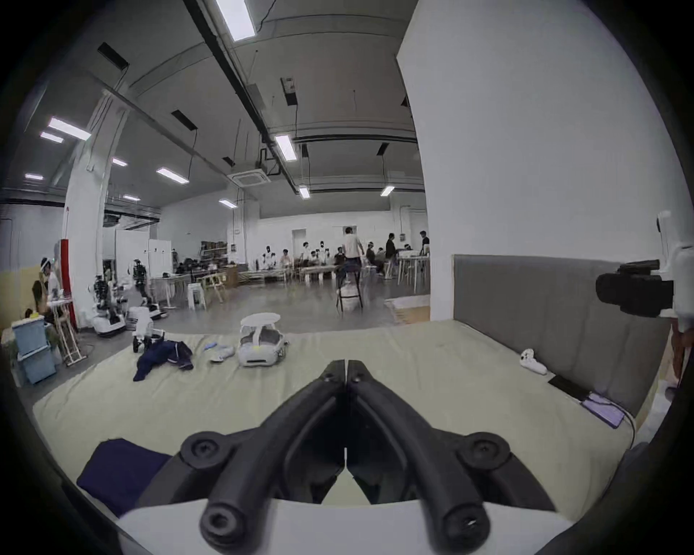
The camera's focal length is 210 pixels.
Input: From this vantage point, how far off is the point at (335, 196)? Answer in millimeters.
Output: about 7334 millimeters
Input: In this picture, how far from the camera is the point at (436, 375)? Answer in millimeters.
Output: about 582 millimeters
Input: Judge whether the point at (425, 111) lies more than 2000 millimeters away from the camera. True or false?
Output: false
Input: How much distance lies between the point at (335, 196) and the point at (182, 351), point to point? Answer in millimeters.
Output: about 7497 millimeters
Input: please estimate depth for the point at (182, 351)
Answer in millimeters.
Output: about 655 millimeters
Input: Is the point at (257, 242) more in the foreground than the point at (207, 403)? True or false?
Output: false
